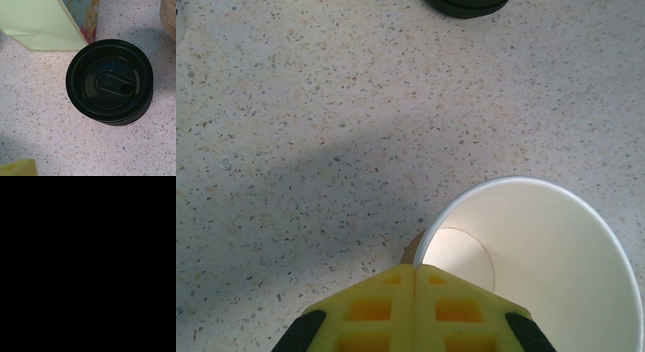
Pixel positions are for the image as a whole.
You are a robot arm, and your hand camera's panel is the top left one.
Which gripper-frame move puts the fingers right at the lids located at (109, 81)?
Left by 0.002 m; up by 0.008 m; forward by 0.121 m
